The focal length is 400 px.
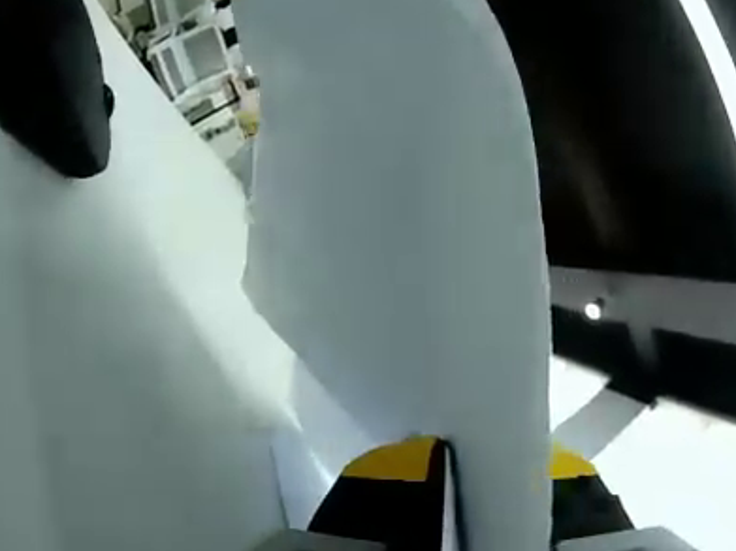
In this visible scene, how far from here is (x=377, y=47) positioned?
10.5cm

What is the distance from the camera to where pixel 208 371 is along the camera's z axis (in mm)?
236

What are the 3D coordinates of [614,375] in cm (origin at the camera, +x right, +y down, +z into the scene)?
(227.2, 99.1, 314.8)

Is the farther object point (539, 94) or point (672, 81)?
point (539, 94)

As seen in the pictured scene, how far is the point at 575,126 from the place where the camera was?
228.0 cm

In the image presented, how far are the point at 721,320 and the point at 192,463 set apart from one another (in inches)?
113.22

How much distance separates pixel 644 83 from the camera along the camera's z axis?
1607mm

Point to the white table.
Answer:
(31, 367)

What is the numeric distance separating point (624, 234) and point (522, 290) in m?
2.94

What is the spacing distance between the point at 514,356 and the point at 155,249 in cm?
26.0

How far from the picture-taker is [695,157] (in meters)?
1.55

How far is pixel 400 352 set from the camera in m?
0.13

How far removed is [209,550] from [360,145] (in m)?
0.16

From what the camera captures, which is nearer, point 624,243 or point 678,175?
point 678,175

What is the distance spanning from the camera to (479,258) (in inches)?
3.69

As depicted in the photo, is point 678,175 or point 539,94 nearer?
point 678,175

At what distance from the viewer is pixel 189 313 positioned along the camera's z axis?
0.26 meters

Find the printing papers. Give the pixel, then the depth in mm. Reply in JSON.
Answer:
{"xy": [388, 198], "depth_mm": 121}

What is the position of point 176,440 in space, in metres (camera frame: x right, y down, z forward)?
(-0.090, 0.073, 0.153)
